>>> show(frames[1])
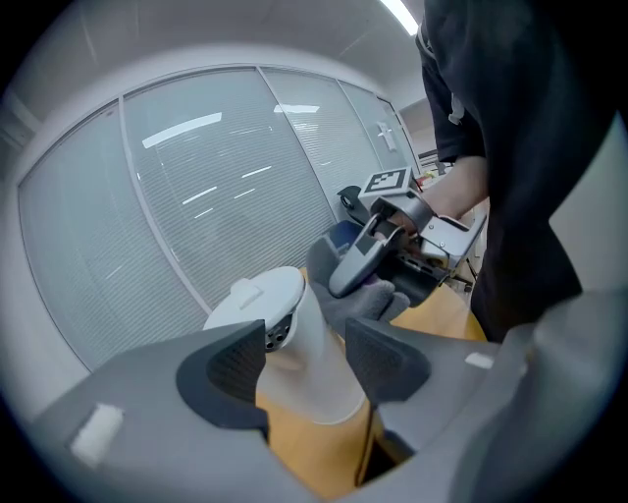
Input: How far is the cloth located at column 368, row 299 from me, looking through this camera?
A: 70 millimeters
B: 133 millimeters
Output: B
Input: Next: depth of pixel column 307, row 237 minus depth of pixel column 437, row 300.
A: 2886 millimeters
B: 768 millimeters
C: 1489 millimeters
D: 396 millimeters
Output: B
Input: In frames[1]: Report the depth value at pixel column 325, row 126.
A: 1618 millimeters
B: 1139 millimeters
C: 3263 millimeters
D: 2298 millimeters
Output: B
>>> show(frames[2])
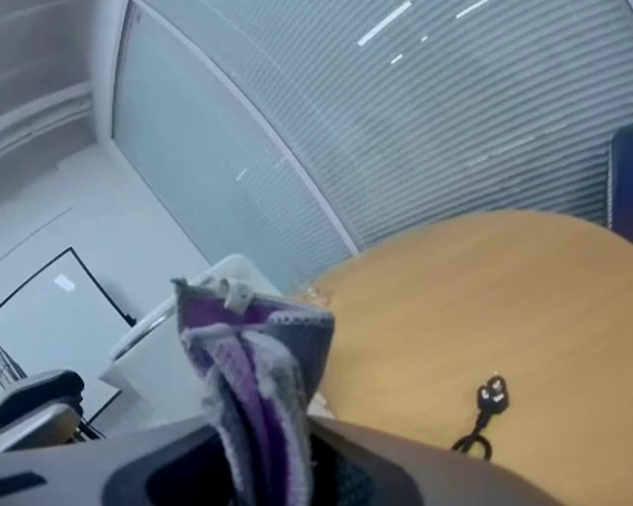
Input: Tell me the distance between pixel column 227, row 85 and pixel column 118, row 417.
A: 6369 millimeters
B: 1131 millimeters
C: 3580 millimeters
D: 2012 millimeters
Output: D
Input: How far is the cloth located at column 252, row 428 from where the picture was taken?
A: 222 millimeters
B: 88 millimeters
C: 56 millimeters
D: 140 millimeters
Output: C
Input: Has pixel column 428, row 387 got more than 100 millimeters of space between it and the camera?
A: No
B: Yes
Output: B
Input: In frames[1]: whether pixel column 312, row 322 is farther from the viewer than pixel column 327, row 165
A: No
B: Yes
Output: A
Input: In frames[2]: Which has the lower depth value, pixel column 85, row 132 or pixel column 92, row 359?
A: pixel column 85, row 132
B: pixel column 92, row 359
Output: B
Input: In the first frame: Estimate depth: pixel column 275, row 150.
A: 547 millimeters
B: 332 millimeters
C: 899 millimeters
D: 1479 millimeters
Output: C
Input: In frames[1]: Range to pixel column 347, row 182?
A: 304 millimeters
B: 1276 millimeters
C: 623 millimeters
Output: B
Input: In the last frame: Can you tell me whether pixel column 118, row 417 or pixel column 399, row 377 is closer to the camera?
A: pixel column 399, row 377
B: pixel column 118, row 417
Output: A
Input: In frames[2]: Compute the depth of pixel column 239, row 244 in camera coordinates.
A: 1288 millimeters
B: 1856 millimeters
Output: A
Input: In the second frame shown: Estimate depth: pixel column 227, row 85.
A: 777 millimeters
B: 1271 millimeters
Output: A
